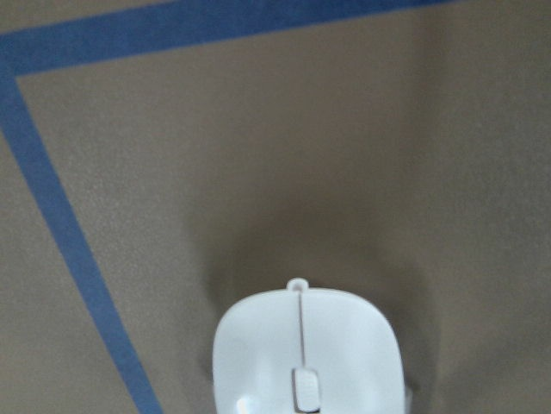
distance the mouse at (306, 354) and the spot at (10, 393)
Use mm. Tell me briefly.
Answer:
Roughly 135 millimetres in a straight line.
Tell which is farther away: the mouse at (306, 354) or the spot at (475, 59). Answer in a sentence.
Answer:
That's the mouse at (306, 354).
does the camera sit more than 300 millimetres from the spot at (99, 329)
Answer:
Nope.
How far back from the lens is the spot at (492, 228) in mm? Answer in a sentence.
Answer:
It's about 118 millimetres away.
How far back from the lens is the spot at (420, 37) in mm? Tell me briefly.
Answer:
Maybe 95 millimetres.
